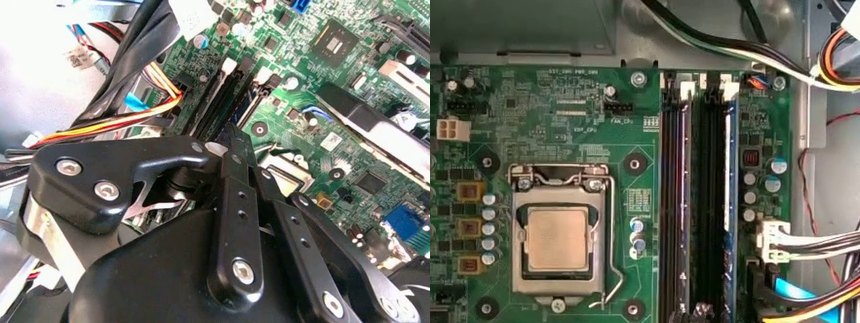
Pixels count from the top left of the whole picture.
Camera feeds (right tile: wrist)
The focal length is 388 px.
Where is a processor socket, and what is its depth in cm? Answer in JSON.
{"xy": [558, 240], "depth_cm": 19.3}
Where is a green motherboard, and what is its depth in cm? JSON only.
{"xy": [453, 181], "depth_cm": 19.7}
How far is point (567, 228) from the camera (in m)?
0.193
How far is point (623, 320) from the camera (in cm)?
20.0
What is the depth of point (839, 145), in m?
0.218
